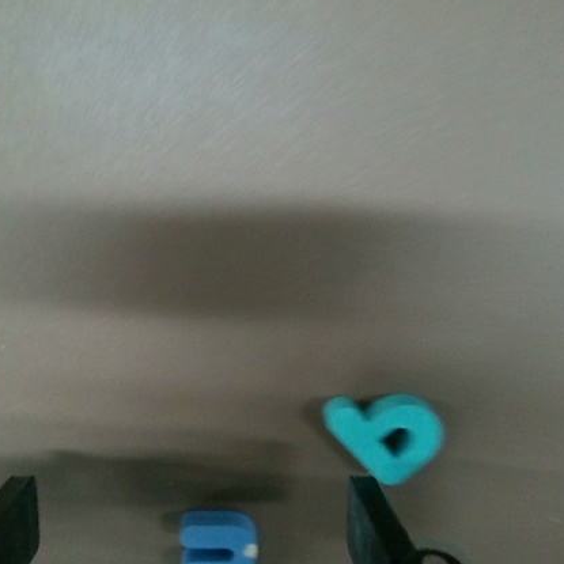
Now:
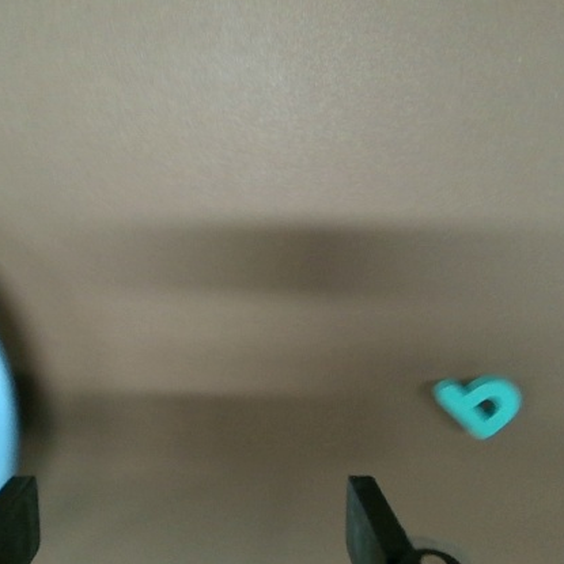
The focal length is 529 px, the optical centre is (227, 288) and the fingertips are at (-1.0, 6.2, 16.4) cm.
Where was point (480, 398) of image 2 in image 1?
[387, 427]
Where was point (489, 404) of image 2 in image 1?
[400, 435]
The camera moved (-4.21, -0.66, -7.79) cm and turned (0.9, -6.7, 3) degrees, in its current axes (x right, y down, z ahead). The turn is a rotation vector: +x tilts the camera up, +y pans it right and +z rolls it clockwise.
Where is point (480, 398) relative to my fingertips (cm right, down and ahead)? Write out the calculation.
In image 1: (387, 427)
Lens distortion: small
Corrected for the turn = (387, 427) rotated by (-0.9, 6.7, -3) degrees = (466, 432)
Disparity in y = 432 - 398 = 34 px
Pixels from centre = 432 - 288 = 144 px
Depth = (focal length * move down - pixels from centre * move ahead) / disparity = (529 * (-0.66) - 144 * (-7.79)) / 34 = (-349.14 - (-1121.76)) / 34 = 772.62 / 34 = 22.7 cm
Right of the camera ~ 11.0 cm
Down from the camera ~ 4.8 cm
Offset = (right, down, depth) - fingertips = (11.0, 4.8, 22.7) - (-1.0, 6.2, 16.4) = (12.0, -1.4, 6.3) cm
Would closing now pinch that exact spot? no
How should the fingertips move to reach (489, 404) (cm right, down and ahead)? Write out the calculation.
In image 1: (400, 435)
Lens distortion: small
Corrected for the turn = (400, 435) rotated by (-0.9, 6.7, -3) degrees = (481, 440)
Disparity in y = 440 - 404 = 36 px
Pixels from centre = 440 - 288 = 152 px
Depth = (focal length * move down - pixels from centre * move ahead) / disparity = (529 * (-0.66) - 152 * (-7.79)) / 36 = (-349.14 - (-1184.08)) / 36 = 834.94 / 36 = 23.2 cm
Right of the camera ~ 11.7 cm
Down from the camera ~ 5.1 cm
Offset = (right, down, depth) - fingertips = (11.7, 5.1, 23.2) - (-1.0, 6.2, 16.4) = (12.7, -1.1, 6.8) cm
Would closing now pinch that exact spot? no
